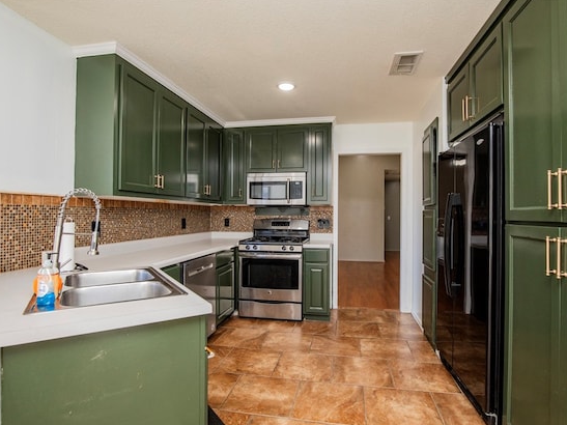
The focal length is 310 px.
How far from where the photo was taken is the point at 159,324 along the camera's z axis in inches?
44.3

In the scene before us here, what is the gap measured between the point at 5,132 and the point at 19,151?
4.9 inches

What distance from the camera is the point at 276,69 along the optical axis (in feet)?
8.03

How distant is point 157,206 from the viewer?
3.18 m

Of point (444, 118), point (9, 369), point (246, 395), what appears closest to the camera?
point (9, 369)

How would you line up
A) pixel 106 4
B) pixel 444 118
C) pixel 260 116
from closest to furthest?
pixel 106 4
pixel 444 118
pixel 260 116

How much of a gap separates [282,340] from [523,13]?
112 inches

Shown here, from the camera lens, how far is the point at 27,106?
184cm

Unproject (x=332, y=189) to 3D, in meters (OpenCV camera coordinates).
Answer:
(0.59, -0.28, 3.73)

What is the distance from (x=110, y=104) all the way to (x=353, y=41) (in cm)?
168

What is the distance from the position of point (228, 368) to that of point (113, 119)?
200cm

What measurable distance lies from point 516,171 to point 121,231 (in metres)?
2.81

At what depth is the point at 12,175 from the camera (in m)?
1.76

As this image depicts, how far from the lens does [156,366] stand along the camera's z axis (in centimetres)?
112

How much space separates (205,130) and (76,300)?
2.31 meters

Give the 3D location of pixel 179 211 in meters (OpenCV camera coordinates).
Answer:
(-1.20, 0.00, 3.60)

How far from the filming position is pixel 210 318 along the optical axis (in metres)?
2.93

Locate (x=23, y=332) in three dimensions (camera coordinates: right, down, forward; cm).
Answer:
(-78, 36, 93)

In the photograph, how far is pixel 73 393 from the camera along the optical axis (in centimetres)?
101

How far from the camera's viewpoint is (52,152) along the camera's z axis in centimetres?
202

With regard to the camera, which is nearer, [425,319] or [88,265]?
[88,265]

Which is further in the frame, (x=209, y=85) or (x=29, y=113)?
(x=209, y=85)
